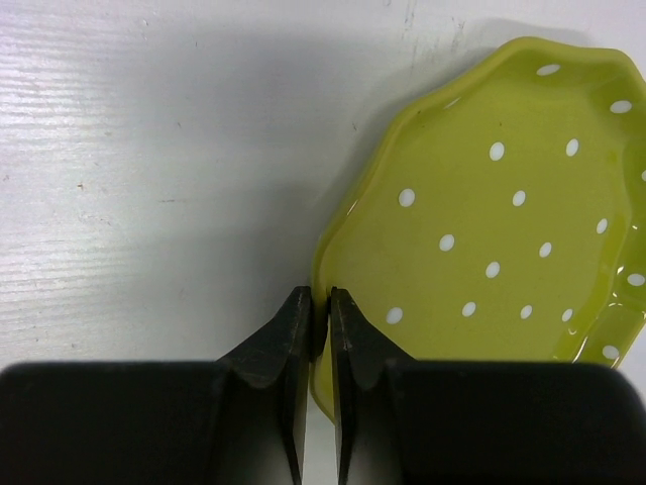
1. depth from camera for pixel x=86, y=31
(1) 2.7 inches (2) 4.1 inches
(2)
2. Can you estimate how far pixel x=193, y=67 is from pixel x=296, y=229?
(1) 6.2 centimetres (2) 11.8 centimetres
(1)
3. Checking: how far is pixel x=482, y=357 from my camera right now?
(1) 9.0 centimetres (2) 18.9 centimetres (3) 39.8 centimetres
(2)
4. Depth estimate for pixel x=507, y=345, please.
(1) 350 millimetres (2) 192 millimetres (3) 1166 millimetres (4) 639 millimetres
(2)
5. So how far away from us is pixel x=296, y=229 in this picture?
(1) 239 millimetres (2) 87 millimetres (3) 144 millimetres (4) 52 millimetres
(3)
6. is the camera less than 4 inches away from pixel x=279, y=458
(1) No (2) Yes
(2)
